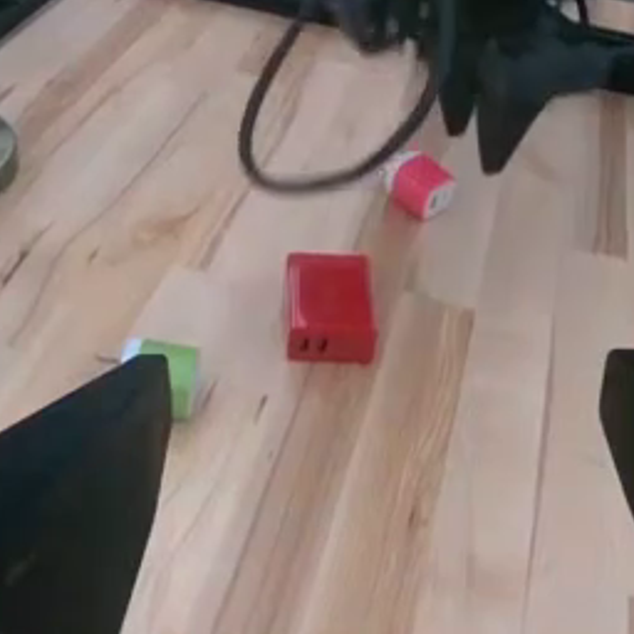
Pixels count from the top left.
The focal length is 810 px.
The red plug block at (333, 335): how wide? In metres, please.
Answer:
Around 0.044 metres, I'd say.
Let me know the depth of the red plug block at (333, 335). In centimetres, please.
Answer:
The depth is 42.2 centimetres.
